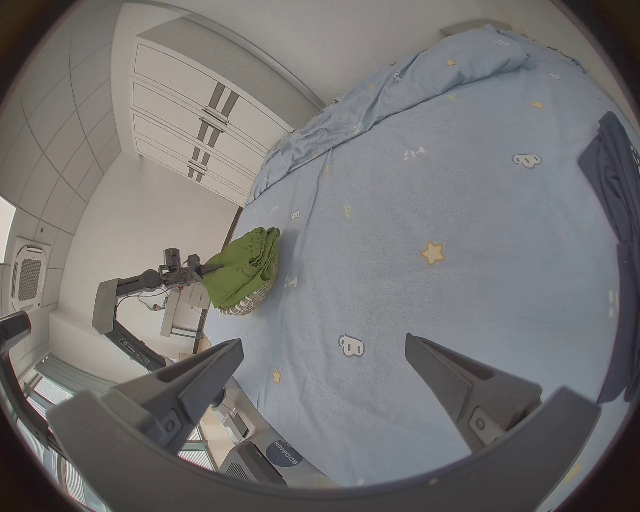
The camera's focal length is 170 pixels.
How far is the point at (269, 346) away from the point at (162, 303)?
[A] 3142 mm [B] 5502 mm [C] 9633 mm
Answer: [A] 3142 mm
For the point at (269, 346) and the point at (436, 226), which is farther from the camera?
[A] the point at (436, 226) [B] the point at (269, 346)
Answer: [B] the point at (269, 346)
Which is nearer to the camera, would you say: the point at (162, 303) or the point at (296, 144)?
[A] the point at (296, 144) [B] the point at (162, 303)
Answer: [A] the point at (296, 144)
